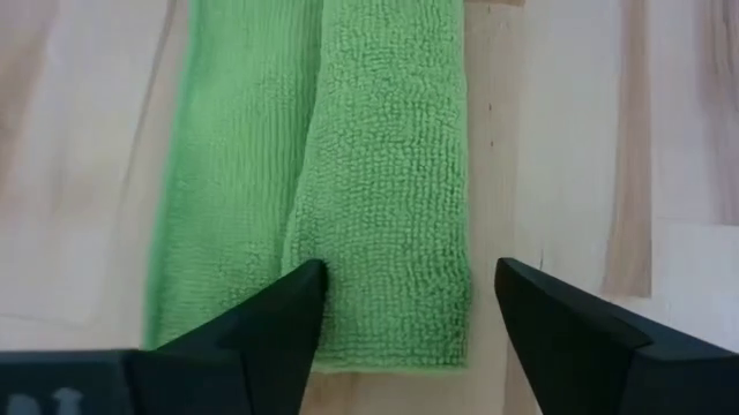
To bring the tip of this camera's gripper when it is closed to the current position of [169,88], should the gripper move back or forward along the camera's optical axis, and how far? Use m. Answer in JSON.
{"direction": "forward", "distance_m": 0.029}

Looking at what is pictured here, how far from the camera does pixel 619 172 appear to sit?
125 mm

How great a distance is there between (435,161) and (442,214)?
0.016 m

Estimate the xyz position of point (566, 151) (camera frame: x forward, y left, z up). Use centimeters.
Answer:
(12.8, -6.6, 2.1)

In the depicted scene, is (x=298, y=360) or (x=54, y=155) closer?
(x=298, y=360)

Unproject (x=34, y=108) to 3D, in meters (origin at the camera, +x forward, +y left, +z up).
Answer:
(0.139, 0.127, 0.039)

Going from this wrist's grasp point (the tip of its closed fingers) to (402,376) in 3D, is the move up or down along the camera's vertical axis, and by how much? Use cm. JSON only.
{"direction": "down", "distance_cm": 3.3}

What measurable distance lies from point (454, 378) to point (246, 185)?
92 mm

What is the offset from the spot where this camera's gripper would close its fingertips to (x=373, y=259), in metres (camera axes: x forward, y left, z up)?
(-0.001, 0.010, 0.005)

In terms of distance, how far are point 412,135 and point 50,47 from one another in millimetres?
146

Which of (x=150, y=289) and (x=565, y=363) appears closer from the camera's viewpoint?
(x=565, y=363)

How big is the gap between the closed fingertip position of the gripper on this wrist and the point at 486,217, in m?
0.036

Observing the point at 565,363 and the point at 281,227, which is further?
the point at 281,227

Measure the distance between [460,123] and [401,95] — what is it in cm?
2.1

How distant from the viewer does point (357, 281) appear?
0.353ft

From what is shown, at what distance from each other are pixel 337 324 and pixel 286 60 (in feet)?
0.302

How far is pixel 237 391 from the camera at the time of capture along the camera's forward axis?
55mm

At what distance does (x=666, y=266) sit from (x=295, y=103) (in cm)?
13.5

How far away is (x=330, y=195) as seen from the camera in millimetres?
113

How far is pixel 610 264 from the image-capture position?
0.120 m

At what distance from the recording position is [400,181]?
0.368ft

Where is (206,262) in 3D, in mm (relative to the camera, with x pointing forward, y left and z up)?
(122, 55, -16)

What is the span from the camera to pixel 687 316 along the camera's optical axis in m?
0.116

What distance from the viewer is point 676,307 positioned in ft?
0.384

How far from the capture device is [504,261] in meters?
0.104
